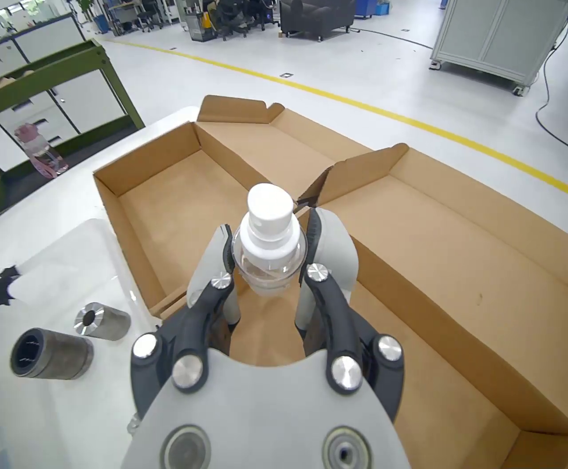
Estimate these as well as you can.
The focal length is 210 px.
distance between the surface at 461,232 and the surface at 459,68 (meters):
2.8
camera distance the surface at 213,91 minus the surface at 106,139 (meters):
1.2
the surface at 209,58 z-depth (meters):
2.8
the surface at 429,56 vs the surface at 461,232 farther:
surface at 429,56
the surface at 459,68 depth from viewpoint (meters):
1.9
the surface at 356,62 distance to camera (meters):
2.2
